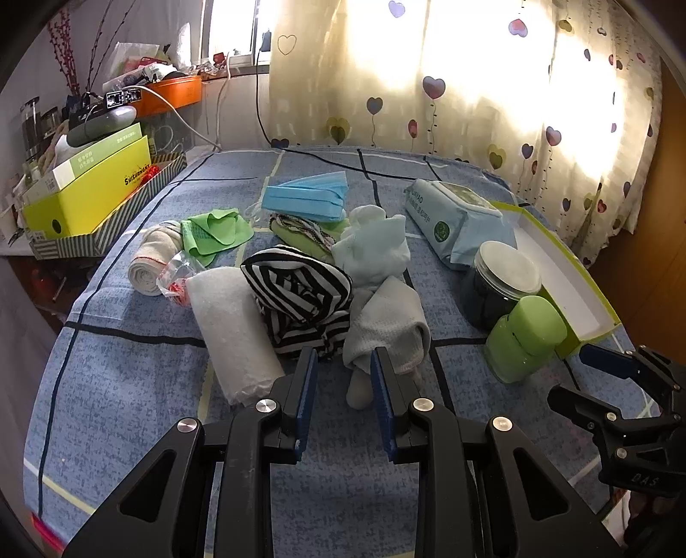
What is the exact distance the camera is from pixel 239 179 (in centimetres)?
39.3

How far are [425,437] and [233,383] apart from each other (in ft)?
0.389

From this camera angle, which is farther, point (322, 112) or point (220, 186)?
point (322, 112)

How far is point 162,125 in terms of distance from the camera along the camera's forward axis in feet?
1.423

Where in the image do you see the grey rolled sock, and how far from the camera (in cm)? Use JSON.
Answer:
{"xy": [386, 326], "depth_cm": 15.6}

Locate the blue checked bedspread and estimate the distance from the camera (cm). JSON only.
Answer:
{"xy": [129, 386], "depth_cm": 14.1}

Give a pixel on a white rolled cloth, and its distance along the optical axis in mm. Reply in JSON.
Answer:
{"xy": [233, 330], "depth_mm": 158}

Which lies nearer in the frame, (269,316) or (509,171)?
(269,316)

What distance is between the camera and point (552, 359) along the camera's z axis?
199mm

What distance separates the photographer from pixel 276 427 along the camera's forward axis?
0.071m

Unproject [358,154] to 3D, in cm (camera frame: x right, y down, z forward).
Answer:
(3.9, -29.7, 53.2)

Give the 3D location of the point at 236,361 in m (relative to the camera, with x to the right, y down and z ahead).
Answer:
(-0.064, 0.044, 0.147)

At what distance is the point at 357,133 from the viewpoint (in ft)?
1.846

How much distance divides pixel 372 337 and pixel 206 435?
0.362 feet

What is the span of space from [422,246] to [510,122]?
59.8cm

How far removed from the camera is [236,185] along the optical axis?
1.212 ft

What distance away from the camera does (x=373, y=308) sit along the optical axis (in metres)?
0.173

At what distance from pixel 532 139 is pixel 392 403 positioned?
81.6 centimetres

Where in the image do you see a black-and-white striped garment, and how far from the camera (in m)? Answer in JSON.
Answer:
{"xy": [299, 296], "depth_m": 0.161}

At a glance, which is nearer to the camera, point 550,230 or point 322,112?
point 550,230

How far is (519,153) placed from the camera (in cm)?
54.4

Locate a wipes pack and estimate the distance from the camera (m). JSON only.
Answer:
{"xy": [454, 219], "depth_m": 0.259}
